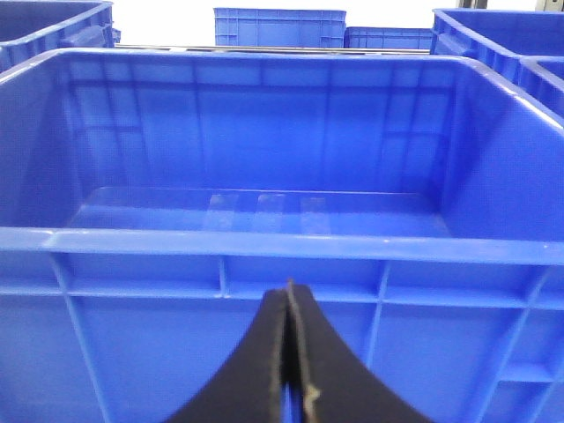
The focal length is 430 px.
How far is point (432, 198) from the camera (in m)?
0.497
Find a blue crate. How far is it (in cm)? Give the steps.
Position in the image: (240, 26)
Endpoints: (215, 26), (344, 29)
Apparent size = √((344 - 215)² + (29 - 26)²) = 129 px
True size ≈ 42.0 cm
Distance = focal length × true size / apparent size = 430 × 42.0 / 129 = 140.0 cm
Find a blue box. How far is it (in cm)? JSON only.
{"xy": [512, 35], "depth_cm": 72.9}
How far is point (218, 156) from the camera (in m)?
0.493
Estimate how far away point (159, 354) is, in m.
0.214
